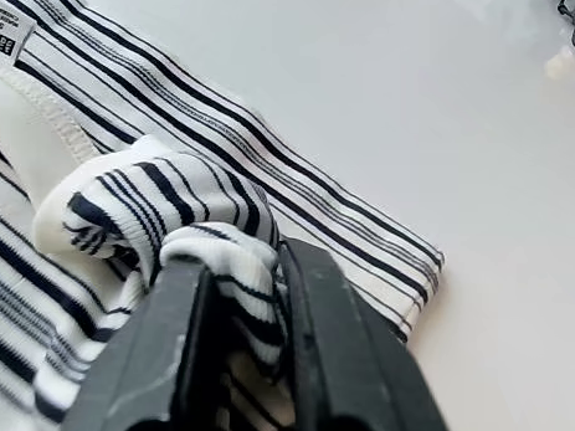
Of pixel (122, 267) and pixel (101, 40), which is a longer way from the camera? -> pixel (101, 40)
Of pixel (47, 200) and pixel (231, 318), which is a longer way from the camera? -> pixel (47, 200)
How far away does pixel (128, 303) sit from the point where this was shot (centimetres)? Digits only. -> 9.7
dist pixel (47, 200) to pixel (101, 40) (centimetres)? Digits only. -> 9.5
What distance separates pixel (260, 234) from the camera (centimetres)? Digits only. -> 10.3
